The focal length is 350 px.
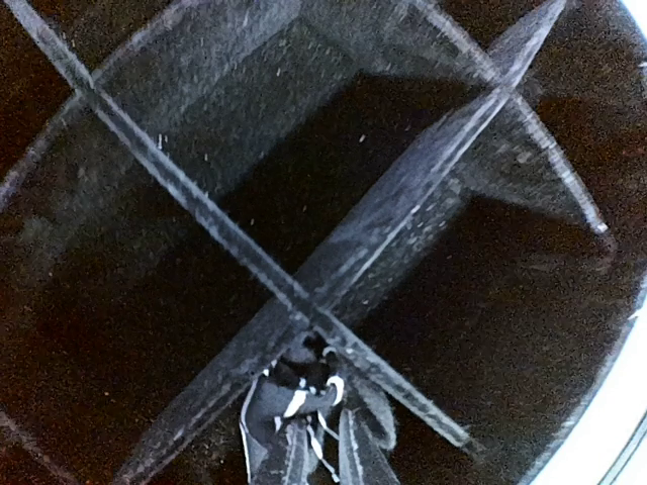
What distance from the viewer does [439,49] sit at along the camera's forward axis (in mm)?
98

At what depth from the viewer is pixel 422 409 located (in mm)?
88

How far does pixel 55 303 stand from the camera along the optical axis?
11.4 centimetres

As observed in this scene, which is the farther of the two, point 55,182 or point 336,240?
point 336,240

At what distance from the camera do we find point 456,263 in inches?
5.78

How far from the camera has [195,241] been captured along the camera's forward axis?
126mm

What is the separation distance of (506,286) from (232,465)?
149mm

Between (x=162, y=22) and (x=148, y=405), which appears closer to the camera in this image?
(x=162, y=22)

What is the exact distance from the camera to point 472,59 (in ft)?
0.301

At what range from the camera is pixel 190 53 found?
9.5cm

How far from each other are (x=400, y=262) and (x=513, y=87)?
0.082m

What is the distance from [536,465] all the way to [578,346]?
0.044 m

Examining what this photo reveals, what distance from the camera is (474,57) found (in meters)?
0.091

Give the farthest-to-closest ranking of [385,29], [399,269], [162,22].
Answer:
[399,269], [385,29], [162,22]

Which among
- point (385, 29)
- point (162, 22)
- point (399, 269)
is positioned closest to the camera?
point (162, 22)

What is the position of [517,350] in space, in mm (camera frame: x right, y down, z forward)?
(80, 42, 117)

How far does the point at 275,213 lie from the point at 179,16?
0.258 ft

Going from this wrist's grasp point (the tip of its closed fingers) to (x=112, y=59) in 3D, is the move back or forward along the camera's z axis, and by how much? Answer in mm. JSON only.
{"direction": "back", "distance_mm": 21}

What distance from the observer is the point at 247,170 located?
0.423ft

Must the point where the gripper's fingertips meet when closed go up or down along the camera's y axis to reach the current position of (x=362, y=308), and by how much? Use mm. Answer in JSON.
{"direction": "up", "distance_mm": 25}

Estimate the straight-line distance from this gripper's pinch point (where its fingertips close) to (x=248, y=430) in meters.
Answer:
0.047

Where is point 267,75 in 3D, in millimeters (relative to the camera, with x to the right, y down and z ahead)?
(-19, -68, 127)

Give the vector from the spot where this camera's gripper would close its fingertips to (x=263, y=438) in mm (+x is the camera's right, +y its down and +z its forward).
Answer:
(-22, 22, 26)

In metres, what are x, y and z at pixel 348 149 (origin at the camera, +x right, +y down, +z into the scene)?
(0.013, -0.038, 0.136)

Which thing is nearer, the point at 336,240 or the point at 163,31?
the point at 163,31

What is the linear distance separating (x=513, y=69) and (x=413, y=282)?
9.3 centimetres
